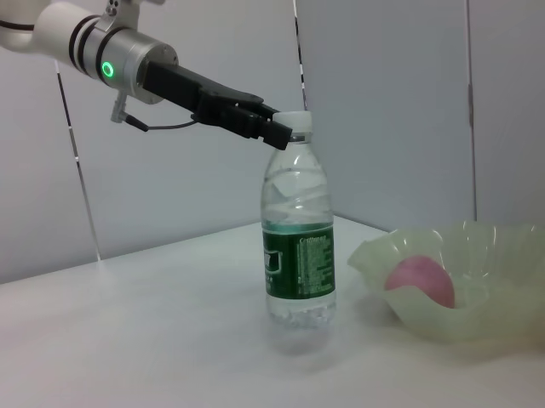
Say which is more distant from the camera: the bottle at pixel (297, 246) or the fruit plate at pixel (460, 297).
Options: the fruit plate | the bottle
the fruit plate
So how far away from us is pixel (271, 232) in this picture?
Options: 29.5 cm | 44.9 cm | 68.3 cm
44.9 cm
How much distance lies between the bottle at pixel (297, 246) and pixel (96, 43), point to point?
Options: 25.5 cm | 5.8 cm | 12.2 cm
25.5 cm
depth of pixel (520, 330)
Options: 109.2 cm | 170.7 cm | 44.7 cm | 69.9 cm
44.7 cm
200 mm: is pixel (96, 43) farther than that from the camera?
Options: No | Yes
Yes
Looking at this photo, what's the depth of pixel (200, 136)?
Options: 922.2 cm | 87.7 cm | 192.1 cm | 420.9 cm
87.7 cm
